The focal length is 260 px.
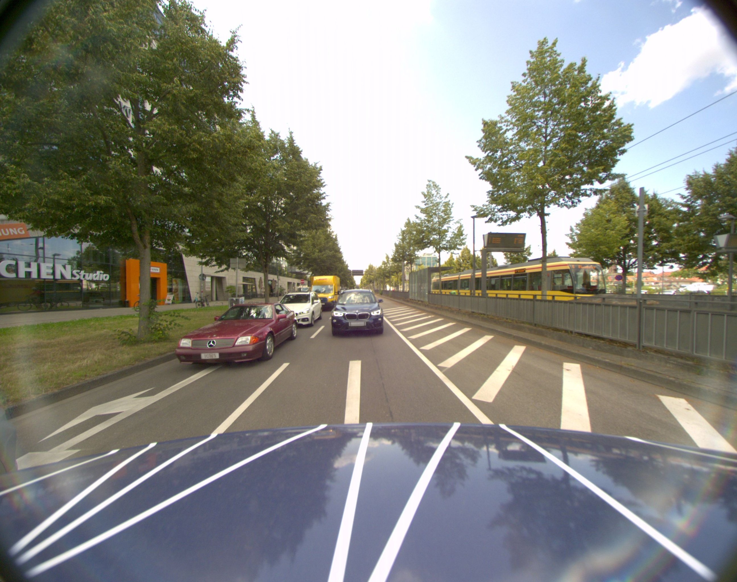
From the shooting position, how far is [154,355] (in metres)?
6.51

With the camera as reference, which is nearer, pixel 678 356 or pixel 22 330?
pixel 678 356

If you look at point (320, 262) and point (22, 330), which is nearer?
point (22, 330)

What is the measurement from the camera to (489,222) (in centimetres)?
934

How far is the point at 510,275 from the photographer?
20130 millimetres

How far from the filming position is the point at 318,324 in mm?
13182

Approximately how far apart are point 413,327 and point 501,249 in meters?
4.91

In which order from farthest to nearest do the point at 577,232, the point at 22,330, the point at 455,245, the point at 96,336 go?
the point at 577,232
the point at 455,245
the point at 22,330
the point at 96,336

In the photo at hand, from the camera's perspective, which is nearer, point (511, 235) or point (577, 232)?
point (511, 235)

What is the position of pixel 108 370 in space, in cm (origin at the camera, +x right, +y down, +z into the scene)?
(-536, 156, 530)

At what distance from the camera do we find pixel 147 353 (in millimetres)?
6703

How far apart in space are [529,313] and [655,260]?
27709mm

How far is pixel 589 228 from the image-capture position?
58.7 feet

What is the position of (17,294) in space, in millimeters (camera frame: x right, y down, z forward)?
(-34280, 62, 25161)

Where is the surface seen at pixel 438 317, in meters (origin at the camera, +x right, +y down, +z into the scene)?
(3.81, 1.30, 14.38)

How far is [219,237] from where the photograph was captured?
10070 millimetres

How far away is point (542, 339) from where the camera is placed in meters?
6.99

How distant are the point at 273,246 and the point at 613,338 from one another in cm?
1659

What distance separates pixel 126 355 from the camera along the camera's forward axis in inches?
253

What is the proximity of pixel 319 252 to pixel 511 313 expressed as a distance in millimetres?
30010

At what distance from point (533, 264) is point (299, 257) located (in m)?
28.9

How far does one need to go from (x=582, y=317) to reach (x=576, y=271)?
1141 cm

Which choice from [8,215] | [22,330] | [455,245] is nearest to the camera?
[8,215]
